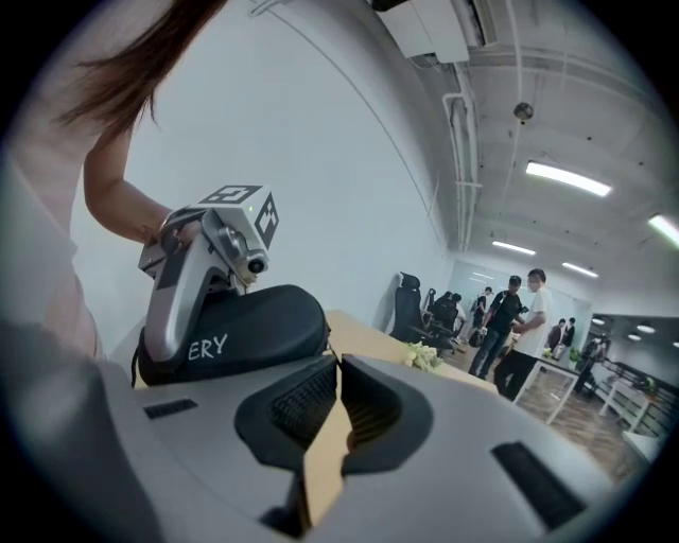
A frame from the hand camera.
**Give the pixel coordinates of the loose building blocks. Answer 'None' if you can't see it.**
None

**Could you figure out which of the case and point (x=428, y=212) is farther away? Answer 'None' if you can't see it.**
point (x=428, y=212)

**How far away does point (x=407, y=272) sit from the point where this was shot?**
77.2 inches

